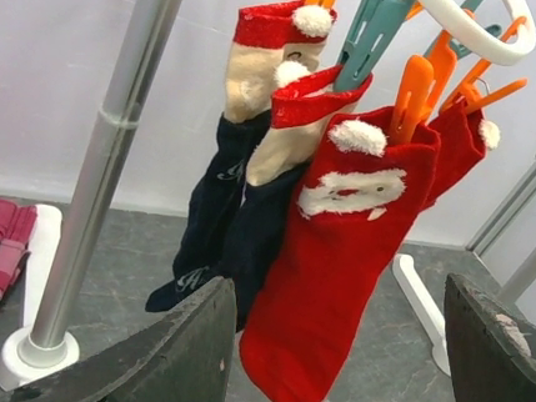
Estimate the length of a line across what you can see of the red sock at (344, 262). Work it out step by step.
Physical span ≈ 6.6 cm
Edges: (286, 233), (378, 279)
Apparent span = sqrt((378 - 286)^2 + (279 - 233)^2) = 103 px
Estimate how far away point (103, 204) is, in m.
0.36
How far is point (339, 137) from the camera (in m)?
0.27
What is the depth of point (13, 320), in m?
0.47
